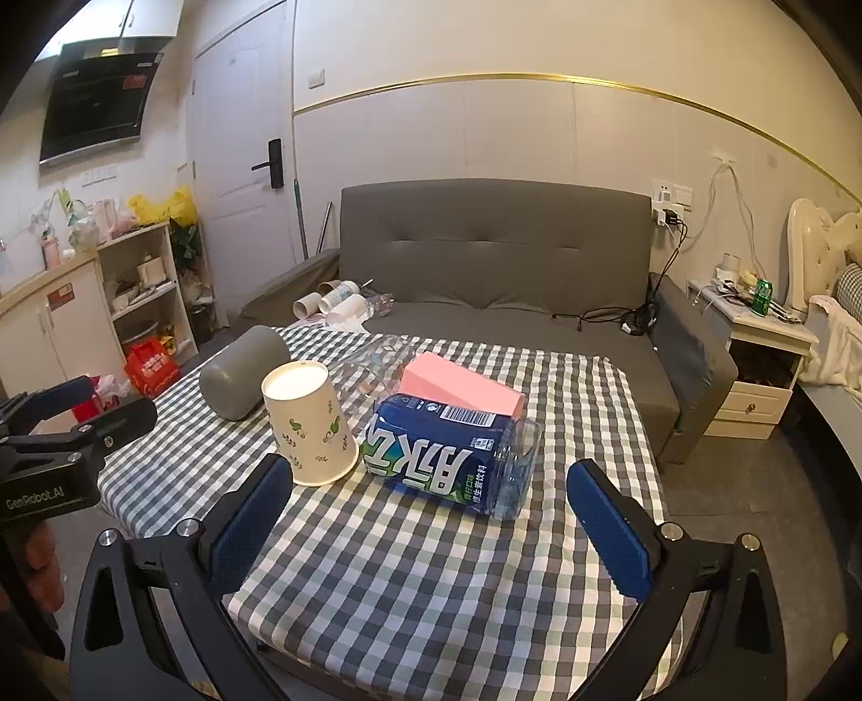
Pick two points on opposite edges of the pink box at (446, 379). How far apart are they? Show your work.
Real size ≈ 10.2 cm
Opposite edges: (403, 369), (524, 399)
Size in the image = sqrt((524 - 403)^2 + (399 - 369)^2) = 125 px
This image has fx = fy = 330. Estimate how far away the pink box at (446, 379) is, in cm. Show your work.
Distance = focal length * real size / size in the image = 330 * 10.2 / 125 = 26.9 cm
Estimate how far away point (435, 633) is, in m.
0.139
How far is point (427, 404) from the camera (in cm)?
22.6
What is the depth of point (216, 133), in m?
1.253
